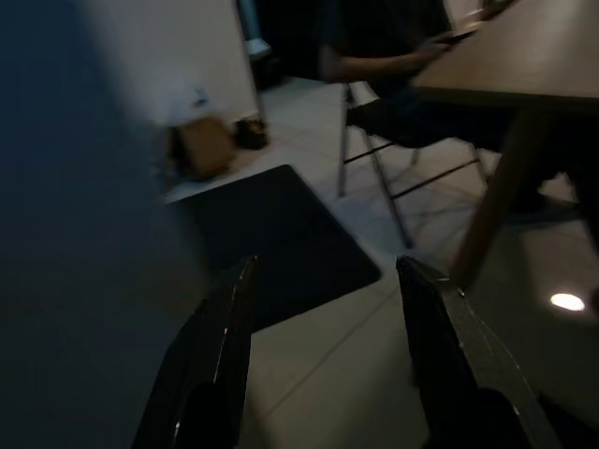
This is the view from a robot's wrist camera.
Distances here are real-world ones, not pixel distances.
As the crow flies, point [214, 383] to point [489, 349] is 5.0 centimetres.
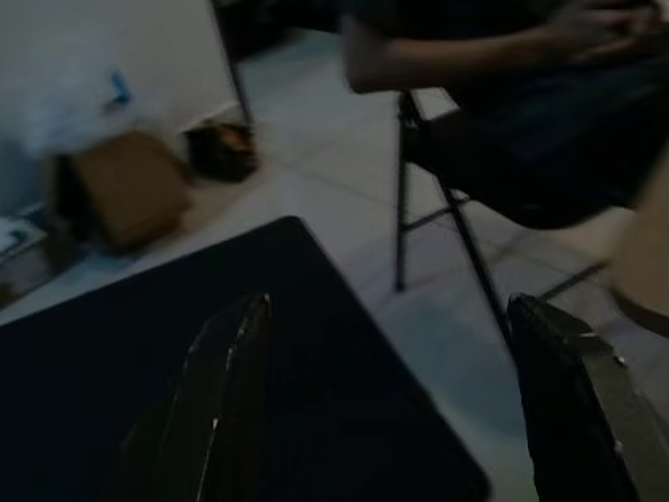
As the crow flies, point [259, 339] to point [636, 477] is 5.9 centimetres.
